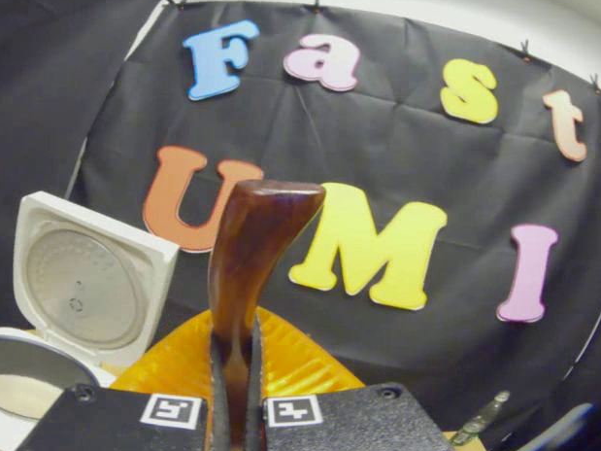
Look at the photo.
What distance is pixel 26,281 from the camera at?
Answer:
27.8 centimetres
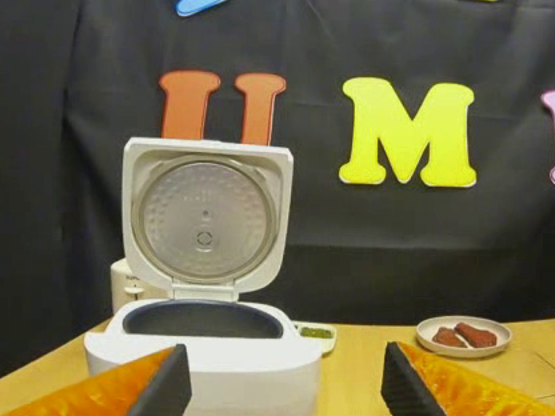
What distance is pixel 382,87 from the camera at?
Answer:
102.1 centimetres
